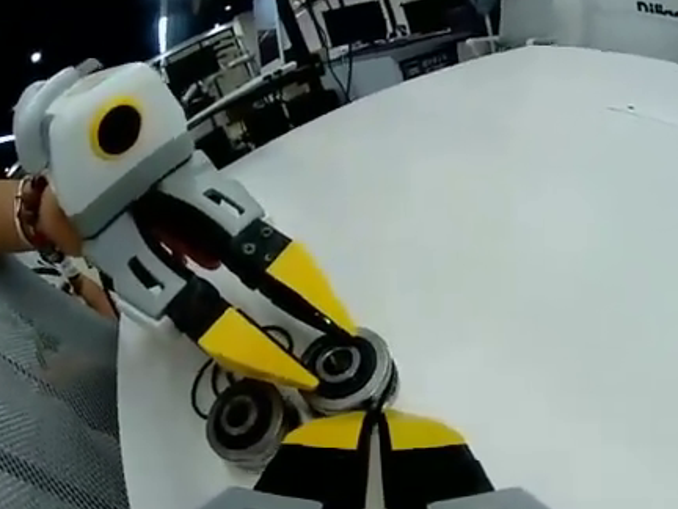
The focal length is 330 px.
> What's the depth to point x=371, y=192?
28.4 cm.
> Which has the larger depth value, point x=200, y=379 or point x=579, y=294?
Point x=200, y=379.
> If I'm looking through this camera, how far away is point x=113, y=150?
11.6 cm.
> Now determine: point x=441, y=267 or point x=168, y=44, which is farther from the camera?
Point x=168, y=44.
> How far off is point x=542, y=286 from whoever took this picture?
14.5 cm.
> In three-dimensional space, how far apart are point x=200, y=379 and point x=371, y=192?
20.0 cm.
